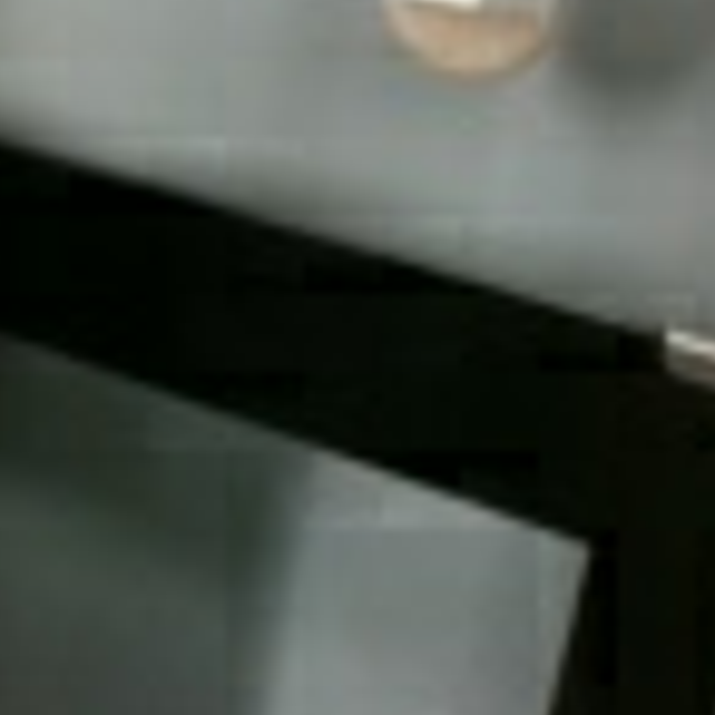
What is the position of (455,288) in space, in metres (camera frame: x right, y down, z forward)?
(0.010, -0.007, 0.157)

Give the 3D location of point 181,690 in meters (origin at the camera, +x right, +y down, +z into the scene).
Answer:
(-0.027, 0.051, 0.228)

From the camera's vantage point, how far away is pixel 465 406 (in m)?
0.16

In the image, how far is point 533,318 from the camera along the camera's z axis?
0.502 ft

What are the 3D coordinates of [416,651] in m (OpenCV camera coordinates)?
(0.008, 0.042, 0.213)

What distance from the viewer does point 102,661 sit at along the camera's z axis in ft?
0.76

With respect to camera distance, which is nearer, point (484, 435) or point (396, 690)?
point (484, 435)

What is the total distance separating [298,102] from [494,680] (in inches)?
3.40

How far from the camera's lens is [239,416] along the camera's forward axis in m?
0.17

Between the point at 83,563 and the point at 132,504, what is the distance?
0.01 m

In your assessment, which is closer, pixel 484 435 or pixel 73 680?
pixel 484 435

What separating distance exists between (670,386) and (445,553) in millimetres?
70

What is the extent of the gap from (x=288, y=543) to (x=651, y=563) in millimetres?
79

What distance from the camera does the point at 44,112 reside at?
222 mm

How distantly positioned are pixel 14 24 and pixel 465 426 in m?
0.11

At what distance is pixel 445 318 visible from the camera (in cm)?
15.8

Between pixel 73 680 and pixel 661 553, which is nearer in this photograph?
pixel 661 553

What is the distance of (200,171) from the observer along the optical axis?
0.700 ft

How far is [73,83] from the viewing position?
0.22 meters

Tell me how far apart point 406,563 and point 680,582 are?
0.07m

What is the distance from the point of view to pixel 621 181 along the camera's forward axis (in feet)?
0.64
